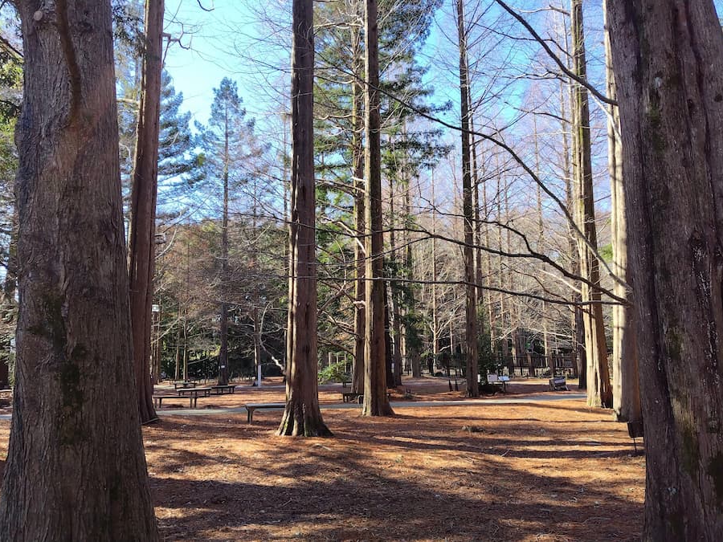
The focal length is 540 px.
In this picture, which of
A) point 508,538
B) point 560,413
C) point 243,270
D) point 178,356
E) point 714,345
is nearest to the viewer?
point 714,345

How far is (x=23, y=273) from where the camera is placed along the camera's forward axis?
141 inches

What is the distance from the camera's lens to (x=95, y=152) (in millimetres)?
3759

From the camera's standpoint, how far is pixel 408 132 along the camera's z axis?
1843cm

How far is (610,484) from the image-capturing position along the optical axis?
19.0ft

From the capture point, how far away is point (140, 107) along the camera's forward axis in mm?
11647

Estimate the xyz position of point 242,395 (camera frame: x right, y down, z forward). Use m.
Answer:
(-4.29, 4.48, 19.61)

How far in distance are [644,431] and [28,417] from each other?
3526 mm

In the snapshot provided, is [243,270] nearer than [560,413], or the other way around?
[560,413]

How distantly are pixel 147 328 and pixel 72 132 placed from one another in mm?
8854

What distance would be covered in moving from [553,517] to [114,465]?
3662 millimetres

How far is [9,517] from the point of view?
3301 millimetres

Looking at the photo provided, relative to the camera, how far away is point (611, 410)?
40.0 feet

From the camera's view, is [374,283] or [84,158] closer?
[84,158]

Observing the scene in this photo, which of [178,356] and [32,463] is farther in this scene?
[178,356]

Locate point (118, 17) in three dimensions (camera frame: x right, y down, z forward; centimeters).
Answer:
(-428, -447, 961)

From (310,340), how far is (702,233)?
7.43 metres

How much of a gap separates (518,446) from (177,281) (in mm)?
22717

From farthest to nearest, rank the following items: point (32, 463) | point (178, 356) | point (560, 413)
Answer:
point (178, 356)
point (560, 413)
point (32, 463)

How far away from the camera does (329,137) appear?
1894cm

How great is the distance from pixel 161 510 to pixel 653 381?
465 centimetres

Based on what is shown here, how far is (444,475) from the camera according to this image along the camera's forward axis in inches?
254

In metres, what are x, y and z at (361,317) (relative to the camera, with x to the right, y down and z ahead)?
(0.01, 1.40, 16.37)
